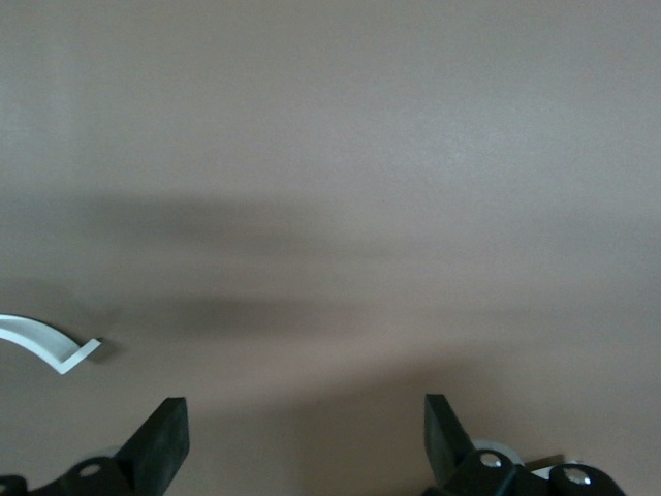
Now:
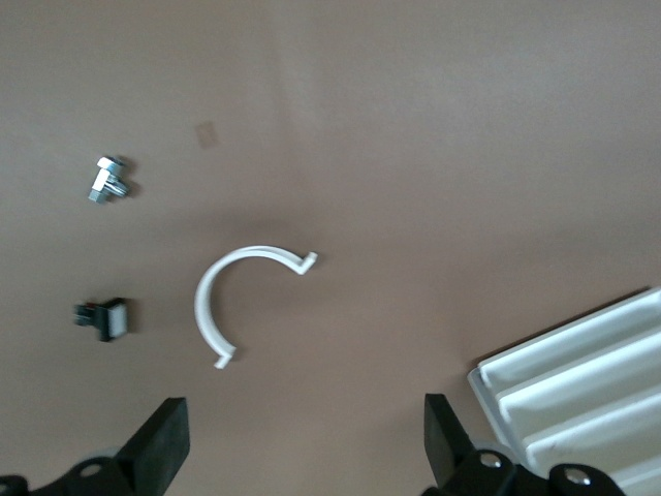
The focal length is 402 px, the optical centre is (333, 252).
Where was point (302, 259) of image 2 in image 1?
[73, 349]
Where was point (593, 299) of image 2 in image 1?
hidden
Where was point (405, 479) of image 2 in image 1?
out of view
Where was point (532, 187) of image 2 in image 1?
[426, 303]
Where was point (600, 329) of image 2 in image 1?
out of view
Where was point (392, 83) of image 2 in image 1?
[250, 120]
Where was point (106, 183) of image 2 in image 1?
out of view
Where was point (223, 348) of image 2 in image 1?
out of view
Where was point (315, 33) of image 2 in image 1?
[142, 21]
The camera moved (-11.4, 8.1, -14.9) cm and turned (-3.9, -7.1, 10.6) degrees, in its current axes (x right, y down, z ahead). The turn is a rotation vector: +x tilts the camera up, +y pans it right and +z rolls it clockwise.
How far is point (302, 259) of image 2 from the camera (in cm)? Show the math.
In image 1: (73, 349)
Lens distortion: small
Corrected for the turn = (73, 349) rotated by (3.9, 7.1, -10.6) degrees = (160, 353)
Parallax in x = 160 - 302 = -142 px
Pixels from centre = 160 - 333 = -173 px
Depth = (focal length · move right - pixels from centre · move ahead) / parallax = (402 · (-11.4) - (-173) · (-14.9)) / (-142) = (-4582.8 - 2577.7) / (-142) = -7160.5 / (-142) = 50.4 cm
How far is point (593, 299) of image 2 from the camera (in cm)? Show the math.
In image 1: hidden, so can't triangulate
Depth ≈ 51.9 cm
